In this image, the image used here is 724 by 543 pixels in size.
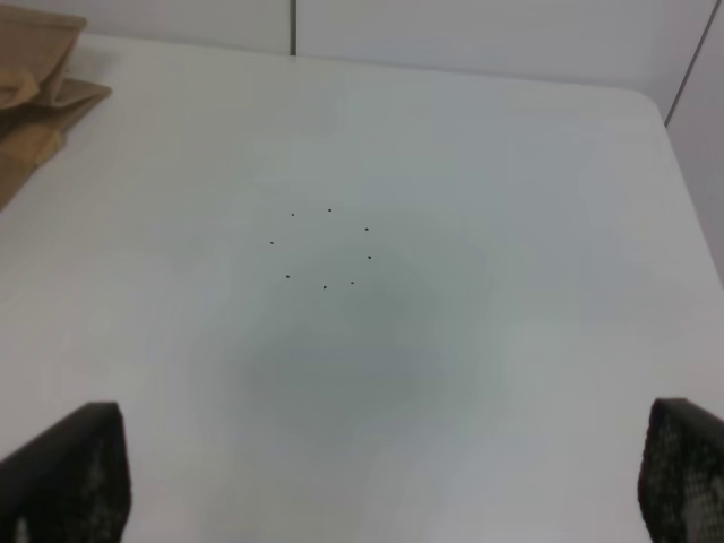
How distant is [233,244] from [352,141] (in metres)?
0.165

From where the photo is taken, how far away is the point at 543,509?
0.404 m

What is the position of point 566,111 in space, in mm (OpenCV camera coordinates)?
(200, -160, 687)

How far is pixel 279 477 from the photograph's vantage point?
1.332ft

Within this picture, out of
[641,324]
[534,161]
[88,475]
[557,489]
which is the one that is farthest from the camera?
[534,161]

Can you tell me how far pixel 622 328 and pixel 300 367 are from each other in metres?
0.234

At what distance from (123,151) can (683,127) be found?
0.579 meters

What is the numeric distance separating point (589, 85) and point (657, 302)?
12.12 inches

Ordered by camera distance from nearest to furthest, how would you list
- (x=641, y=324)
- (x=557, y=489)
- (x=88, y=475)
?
(x=88, y=475), (x=557, y=489), (x=641, y=324)

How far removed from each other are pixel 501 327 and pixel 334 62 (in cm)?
37.1

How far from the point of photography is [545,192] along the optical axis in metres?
0.598

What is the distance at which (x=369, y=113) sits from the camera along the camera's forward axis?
0.663 meters

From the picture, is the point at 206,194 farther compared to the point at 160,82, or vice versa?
the point at 160,82

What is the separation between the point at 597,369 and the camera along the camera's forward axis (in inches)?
18.68

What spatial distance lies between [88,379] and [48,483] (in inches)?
14.98

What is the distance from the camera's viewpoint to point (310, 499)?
15.70 inches

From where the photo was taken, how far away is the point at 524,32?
0.706 meters

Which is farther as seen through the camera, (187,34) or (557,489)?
(187,34)

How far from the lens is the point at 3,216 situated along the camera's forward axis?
537 millimetres

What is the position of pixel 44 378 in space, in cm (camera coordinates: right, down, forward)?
(-20.3, 6.7, 44.2)

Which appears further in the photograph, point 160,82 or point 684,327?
point 160,82

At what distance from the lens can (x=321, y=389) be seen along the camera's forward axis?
44.8 cm

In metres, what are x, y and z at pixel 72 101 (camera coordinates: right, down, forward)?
(-0.265, -0.156, 0.634)
